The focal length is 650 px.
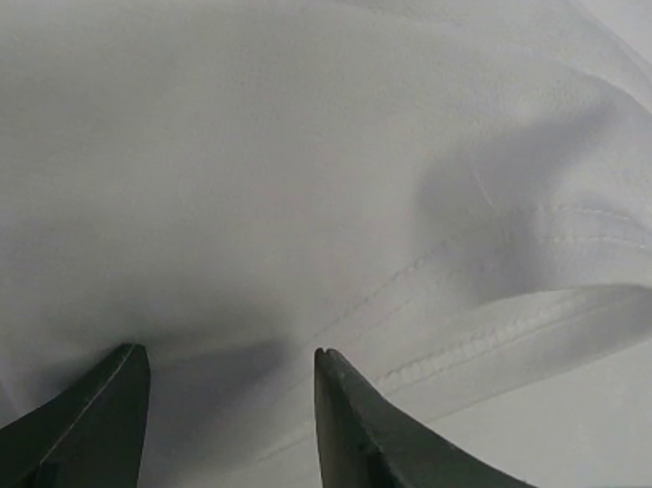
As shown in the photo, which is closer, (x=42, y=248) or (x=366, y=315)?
(x=42, y=248)

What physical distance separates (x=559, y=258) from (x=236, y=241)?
3.15 inches

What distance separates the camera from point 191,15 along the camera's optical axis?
135mm

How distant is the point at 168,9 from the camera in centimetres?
13.2

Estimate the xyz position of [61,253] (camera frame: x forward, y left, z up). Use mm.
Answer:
(133, 56, -2)

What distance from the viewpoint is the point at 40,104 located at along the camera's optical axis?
0.411ft

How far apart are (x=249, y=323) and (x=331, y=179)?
4.1 centimetres

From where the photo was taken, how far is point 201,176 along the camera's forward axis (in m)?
0.144

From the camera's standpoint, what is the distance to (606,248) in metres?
0.169

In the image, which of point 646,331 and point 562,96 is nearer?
point 562,96

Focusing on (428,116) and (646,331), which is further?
(646,331)

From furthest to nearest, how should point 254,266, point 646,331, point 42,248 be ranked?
point 646,331 > point 254,266 > point 42,248

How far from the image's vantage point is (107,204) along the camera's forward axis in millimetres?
135

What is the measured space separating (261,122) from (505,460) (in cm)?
13.0

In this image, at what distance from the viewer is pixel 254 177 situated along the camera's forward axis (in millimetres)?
150

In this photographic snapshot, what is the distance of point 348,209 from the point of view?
0.543 feet

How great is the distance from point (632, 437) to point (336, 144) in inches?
6.01

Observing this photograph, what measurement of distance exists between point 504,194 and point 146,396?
0.103 metres

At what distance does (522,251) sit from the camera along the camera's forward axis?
6.71 inches

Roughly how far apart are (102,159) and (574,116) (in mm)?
120

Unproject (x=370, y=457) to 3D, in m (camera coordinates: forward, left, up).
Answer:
(0.086, -0.006, -0.028)

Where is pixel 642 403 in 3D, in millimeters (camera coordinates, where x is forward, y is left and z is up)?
(229, -107, -54)

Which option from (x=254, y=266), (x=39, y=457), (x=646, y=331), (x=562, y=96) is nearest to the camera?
(x=39, y=457)
